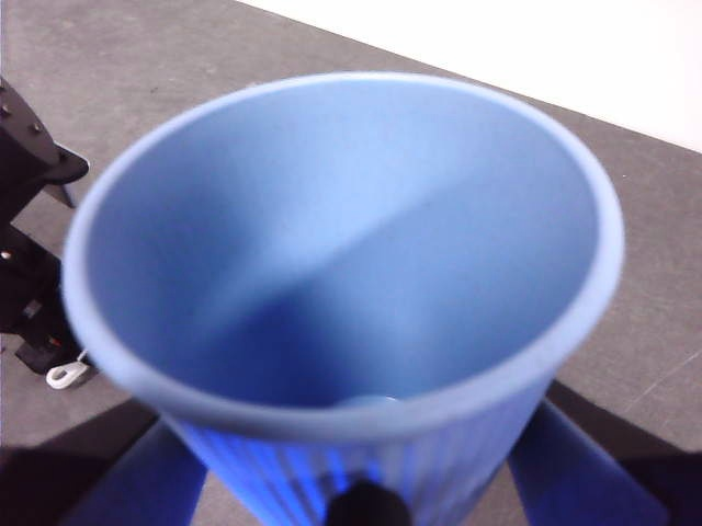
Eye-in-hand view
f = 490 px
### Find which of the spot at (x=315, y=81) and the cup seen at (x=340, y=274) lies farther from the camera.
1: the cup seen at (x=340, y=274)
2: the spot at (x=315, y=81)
1

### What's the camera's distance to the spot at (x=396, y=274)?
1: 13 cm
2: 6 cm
1

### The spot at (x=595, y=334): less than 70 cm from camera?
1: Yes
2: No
1

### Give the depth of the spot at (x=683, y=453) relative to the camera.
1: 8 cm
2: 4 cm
1

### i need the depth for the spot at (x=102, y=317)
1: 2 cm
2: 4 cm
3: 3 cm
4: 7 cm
4

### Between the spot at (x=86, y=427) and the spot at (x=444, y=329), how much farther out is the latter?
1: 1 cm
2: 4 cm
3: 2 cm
2

